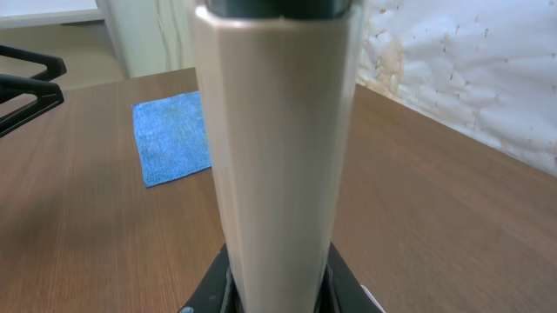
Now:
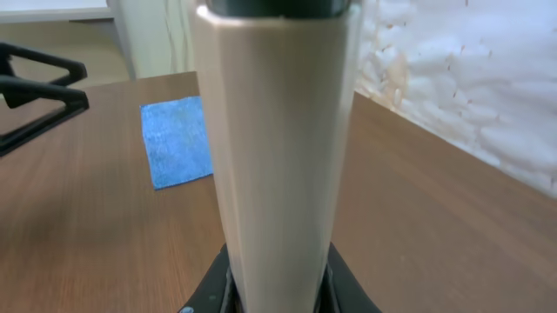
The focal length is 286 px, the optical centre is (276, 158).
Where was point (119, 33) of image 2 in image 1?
[111, 34]
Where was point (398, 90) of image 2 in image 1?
[393, 76]
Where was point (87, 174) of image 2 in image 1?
[78, 175]
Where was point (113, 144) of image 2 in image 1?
[104, 144]
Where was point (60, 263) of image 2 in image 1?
[49, 265]
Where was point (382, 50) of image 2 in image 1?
[376, 36]
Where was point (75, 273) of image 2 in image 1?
[64, 275]
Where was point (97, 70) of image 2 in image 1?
[89, 72]
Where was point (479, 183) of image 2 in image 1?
[480, 166]
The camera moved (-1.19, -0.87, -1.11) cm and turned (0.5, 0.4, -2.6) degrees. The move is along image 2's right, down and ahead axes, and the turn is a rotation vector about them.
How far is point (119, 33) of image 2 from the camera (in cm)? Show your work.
Same point in image 1: (111, 34)
Lens distortion: small
Corrected for the turn = (111, 34) rotated by (-0.5, -0.4, 2.6) degrees = (115, 29)
Shift in x = 115 - 119 = -4 px, too small to triangulate
Depth by eye ≈ 119.6 cm
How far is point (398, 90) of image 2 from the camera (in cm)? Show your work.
Same point in image 1: (393, 76)
Lens distortion: small
Corrected for the turn = (393, 76) rotated by (-0.5, -0.4, 2.6) degrees = (394, 84)
Shift in y = 84 - 90 = -6 px, too small to triangulate
Depth by eye ≈ 59.0 cm
